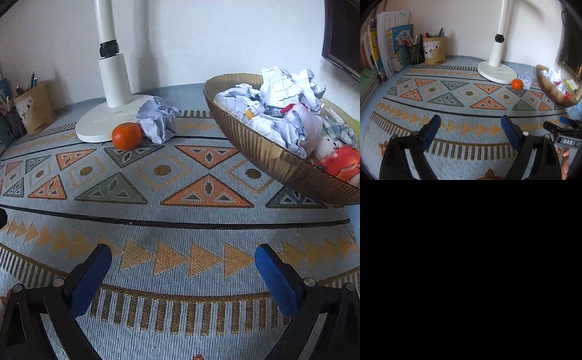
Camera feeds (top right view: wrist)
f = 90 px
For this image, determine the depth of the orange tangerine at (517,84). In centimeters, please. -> 22.8
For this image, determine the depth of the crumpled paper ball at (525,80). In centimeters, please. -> 23.2
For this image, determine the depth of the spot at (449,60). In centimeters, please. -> 36.6
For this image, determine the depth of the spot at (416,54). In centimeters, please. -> 30.7
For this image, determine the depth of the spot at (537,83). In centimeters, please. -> 30.1
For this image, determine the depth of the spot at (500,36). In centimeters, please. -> 24.6
